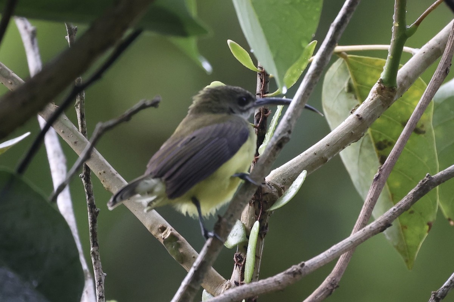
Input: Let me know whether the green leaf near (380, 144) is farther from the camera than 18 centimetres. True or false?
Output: true
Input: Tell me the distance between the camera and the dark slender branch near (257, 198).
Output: 28.3 centimetres
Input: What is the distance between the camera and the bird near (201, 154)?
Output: 30.8 centimetres
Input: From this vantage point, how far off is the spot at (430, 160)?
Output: 31.1 centimetres
